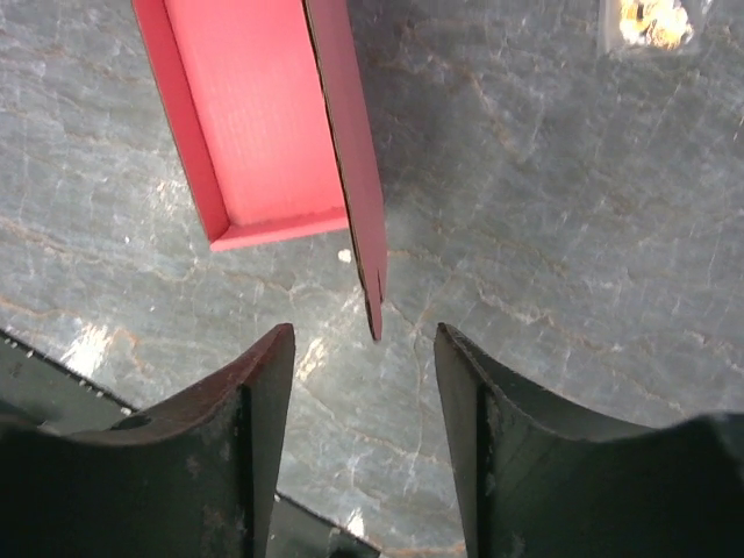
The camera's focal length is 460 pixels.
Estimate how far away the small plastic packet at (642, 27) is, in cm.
20.1
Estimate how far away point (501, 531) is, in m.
0.075
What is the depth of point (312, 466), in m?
0.277
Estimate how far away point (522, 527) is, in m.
0.068
